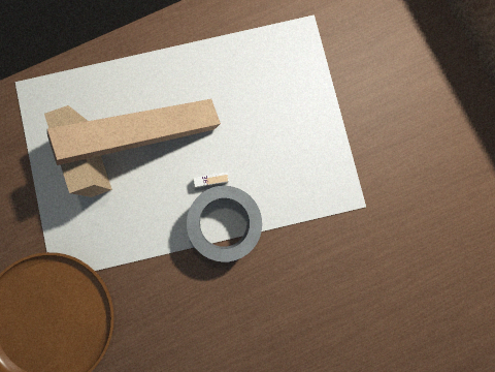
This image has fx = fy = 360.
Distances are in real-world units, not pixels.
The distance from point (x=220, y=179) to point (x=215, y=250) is 4.5 inches.
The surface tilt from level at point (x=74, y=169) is 0°.
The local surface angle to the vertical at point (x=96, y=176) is 1°.
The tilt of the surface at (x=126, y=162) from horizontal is 0°.
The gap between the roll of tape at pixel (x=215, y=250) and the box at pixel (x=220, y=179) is 0.3 inches.
